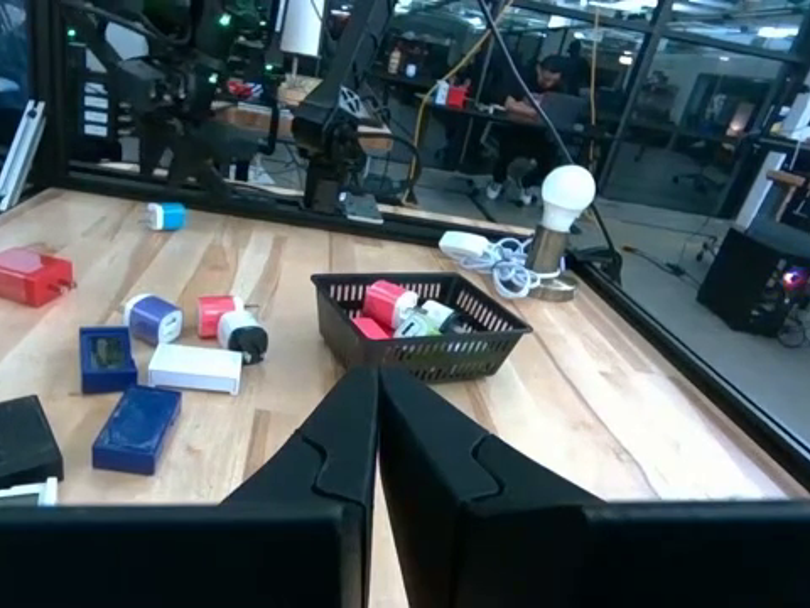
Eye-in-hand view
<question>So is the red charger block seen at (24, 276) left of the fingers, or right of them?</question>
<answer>Left</answer>
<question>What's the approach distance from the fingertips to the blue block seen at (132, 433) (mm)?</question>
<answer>170mm</answer>
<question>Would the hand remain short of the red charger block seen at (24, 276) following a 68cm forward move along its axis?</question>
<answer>No</answer>
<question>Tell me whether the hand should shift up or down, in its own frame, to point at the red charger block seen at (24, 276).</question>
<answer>Down</answer>
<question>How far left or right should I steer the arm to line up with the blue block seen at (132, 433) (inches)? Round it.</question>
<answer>Left by 5in</answer>
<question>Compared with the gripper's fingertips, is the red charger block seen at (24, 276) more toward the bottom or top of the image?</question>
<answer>Top</answer>
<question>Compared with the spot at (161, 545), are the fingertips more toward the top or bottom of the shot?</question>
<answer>Top</answer>
